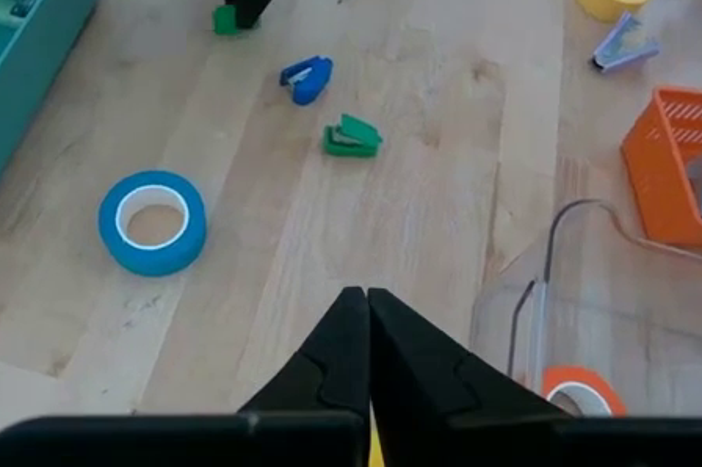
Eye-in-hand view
[request] The blue tape roll at (152, 187) is how far from the camera?
[a] 12.2 inches [b] 6.5 inches
[reply] a
[request] is the blue tape roll at (152, 187) thinner than 5.2 inches across
[a] Yes [b] No
[reply] a
[request] What's the distance from my viewpoint to the orange tape roll at (571, 381)?
[a] 6.4 inches [b] 11.7 inches
[reply] b
